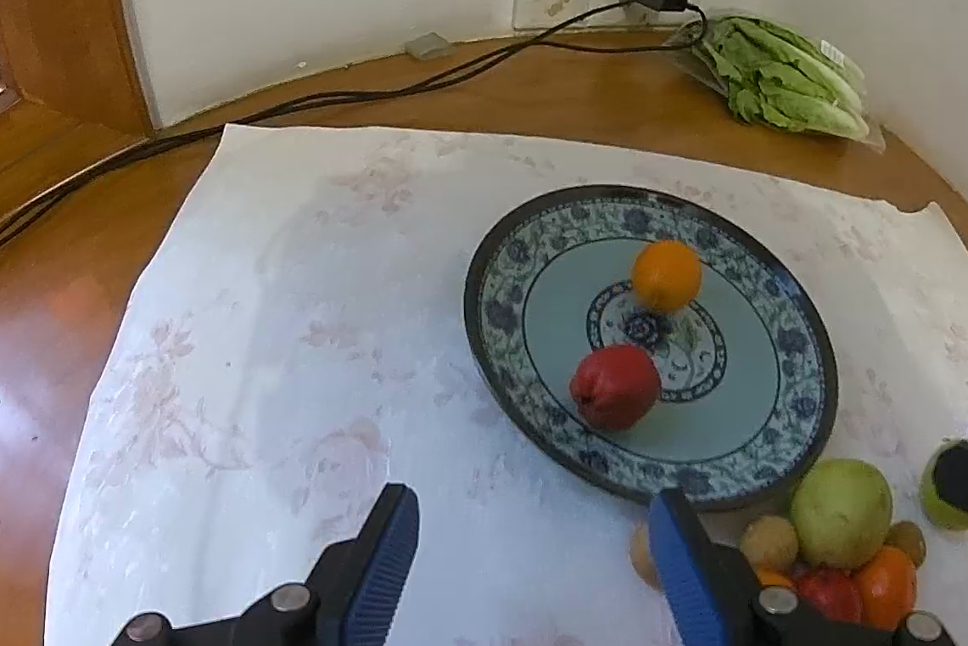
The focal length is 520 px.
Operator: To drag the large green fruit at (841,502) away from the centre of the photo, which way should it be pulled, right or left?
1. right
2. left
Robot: 1. right
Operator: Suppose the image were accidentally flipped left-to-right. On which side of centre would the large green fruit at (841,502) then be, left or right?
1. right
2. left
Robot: 2. left
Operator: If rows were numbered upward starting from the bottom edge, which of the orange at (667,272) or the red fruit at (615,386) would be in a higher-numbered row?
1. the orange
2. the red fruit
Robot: 1. the orange
